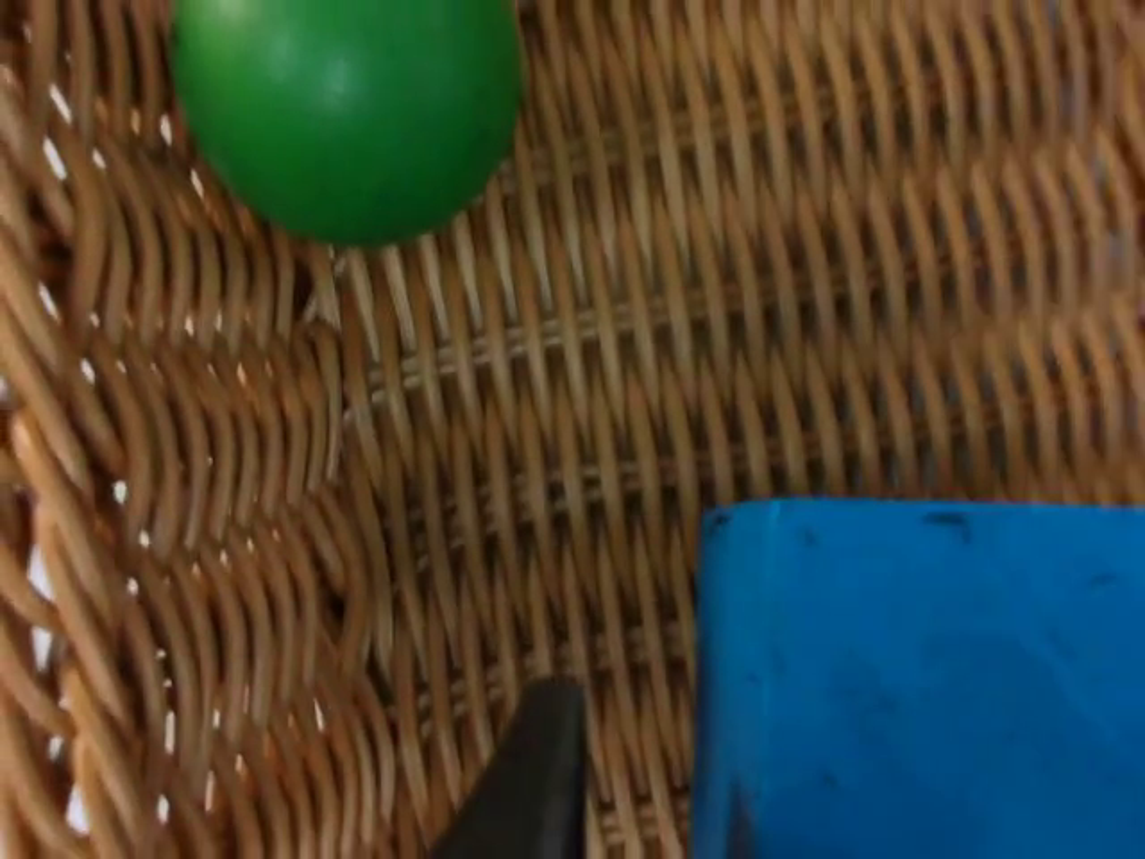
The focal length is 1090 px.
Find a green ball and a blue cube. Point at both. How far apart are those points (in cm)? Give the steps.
Green ball: at (349, 110), depth ≈ 12.9 cm
Blue cube: at (920, 680), depth ≈ 11.2 cm
Difference across the image ≈ 8.9 cm
Depth difference = 12.9 - 11.2 = 1.7 cm
Straight-line distance = sqrt(difference across the image^2 + depth difference^2) = sqrt(8.9^2 + 1.7^2) = 9.1 cm
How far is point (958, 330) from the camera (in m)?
0.169
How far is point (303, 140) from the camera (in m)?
0.132
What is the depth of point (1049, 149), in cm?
17.1
